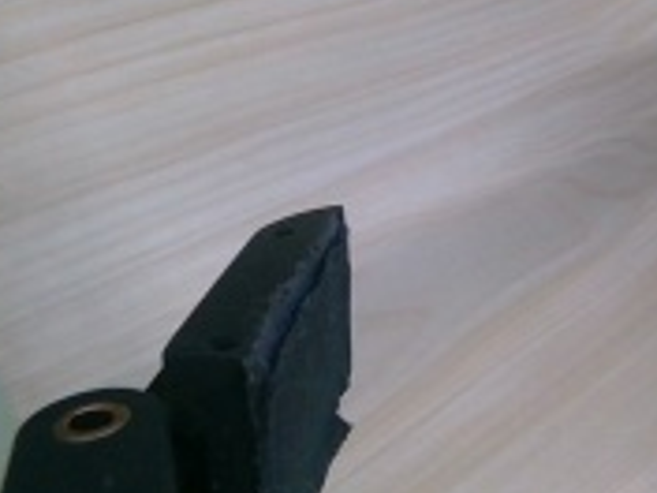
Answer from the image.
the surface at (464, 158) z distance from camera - 29 cm
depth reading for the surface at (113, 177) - 26 cm
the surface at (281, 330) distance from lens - 8 cm
